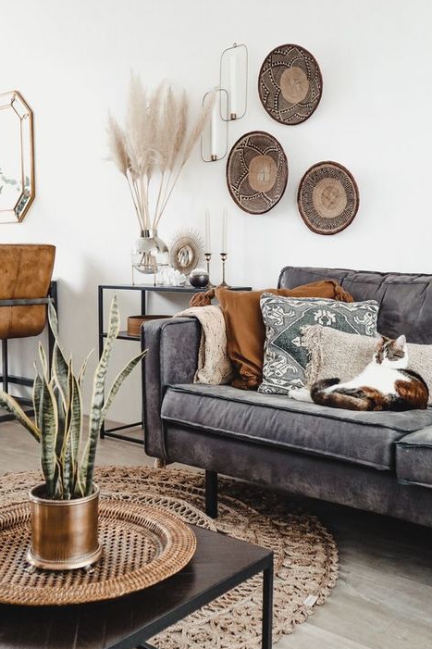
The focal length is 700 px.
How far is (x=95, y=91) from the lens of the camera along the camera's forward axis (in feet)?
13.1

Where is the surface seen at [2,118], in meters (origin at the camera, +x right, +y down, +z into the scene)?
(-1.39, -1.34, 4.55)

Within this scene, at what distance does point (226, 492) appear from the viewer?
9.08 feet

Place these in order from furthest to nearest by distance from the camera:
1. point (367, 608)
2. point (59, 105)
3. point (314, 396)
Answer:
point (59, 105), point (314, 396), point (367, 608)

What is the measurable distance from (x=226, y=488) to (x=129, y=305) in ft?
4.92

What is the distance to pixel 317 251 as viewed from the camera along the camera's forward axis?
324cm

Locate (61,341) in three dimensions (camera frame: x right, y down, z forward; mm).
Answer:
(-970, 105, 4376)

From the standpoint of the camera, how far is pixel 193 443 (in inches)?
96.9

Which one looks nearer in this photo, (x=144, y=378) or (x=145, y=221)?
(x=144, y=378)

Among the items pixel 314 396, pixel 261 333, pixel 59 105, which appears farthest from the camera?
pixel 59 105

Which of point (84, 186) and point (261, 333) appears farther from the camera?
point (84, 186)

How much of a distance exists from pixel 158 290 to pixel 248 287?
442 mm

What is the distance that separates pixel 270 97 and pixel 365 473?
6.42ft

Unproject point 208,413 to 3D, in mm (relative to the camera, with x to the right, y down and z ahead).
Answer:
(-25, 306, 2400)

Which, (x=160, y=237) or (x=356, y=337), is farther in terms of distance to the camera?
(x=160, y=237)

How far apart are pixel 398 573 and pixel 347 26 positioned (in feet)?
7.45

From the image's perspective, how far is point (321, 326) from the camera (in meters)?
2.55

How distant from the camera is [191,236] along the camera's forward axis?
3.66 meters

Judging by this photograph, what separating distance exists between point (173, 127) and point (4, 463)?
5.99 feet

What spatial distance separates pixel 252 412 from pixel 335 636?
76 centimetres

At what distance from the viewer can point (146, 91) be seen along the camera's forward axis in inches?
147

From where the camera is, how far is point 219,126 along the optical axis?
11.4 feet

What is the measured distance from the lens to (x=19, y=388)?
4.61 m
